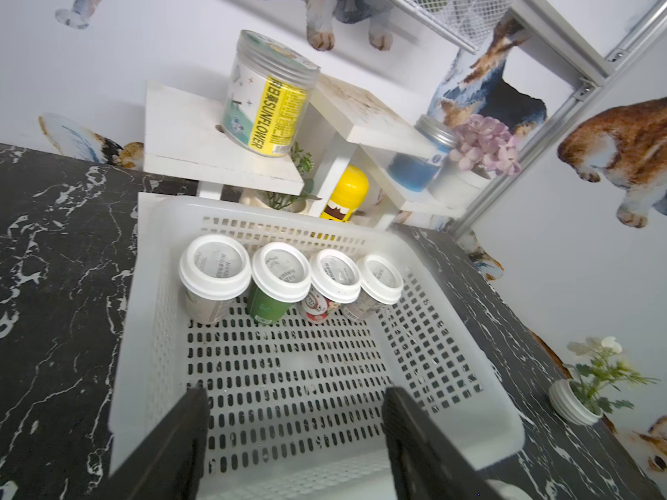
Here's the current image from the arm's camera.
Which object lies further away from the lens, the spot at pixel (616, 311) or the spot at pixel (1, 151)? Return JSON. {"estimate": "spot at pixel (616, 311)"}
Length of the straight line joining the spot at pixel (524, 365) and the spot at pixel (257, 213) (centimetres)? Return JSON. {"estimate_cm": 55.3}
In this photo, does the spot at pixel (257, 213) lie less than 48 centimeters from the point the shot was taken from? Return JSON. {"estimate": true}
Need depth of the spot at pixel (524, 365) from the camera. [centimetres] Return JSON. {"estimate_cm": 56.2}
